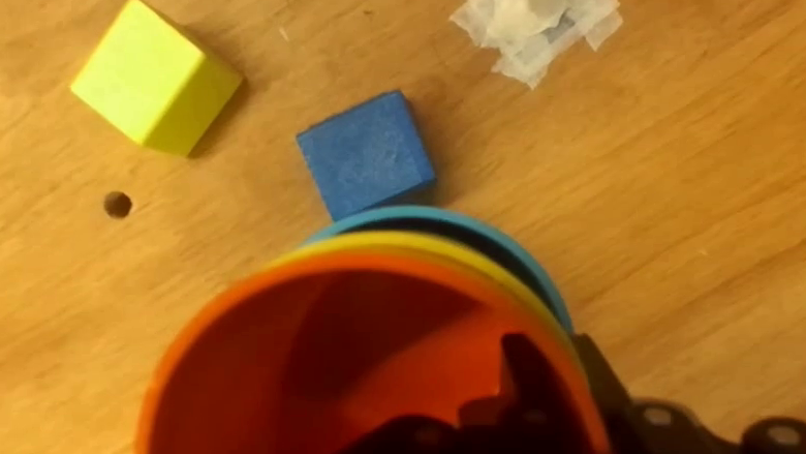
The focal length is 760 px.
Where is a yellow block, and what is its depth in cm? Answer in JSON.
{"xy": [155, 84], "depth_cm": 22.4}
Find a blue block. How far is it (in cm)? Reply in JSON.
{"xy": [367, 159], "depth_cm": 22.2}
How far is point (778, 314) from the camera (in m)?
0.249
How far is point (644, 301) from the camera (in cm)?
25.2
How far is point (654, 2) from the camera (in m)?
0.237
